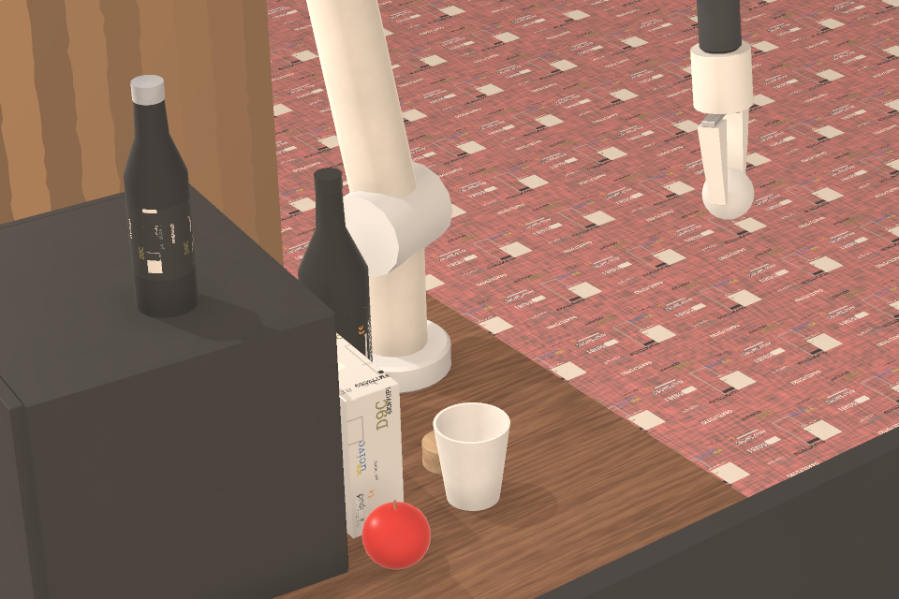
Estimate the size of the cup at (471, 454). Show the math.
Real size ≈ 11.3 cm
Edge pixels: (471, 402), (471, 510)
Size in pixels = 510 - 402 = 108 px
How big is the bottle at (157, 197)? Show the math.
Real size ≈ 23.6 cm
Edge pixels: (146, 75), (168, 316)
Size in pixels = √((168 - 146)² + (316 - 75)²) = 242 px
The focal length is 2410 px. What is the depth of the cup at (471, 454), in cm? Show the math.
Depth = focal length · real size / size in pixels = 2410 · 11.3 / 108 = 252.2 cm
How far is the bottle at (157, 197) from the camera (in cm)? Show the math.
Depth = focal length · real size / size in pixels = 2410 · 23.6 / 242 = 235.0 cm
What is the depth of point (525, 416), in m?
2.673
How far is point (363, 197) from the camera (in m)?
2.622
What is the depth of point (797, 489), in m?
1.701
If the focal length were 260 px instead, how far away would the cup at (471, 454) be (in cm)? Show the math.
Depth = focal length · real size / size in pixels = 260 · 11.3 / 108 = 27.2 cm
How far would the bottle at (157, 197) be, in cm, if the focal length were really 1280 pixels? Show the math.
Depth = focal length · real size / size in pixels = 1280 · 23.6 / 242 = 124.8 cm
